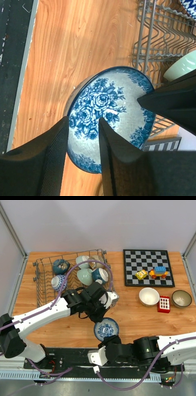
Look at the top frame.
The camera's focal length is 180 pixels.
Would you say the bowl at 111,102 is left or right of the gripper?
right
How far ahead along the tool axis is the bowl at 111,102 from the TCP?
around 60 millimetres
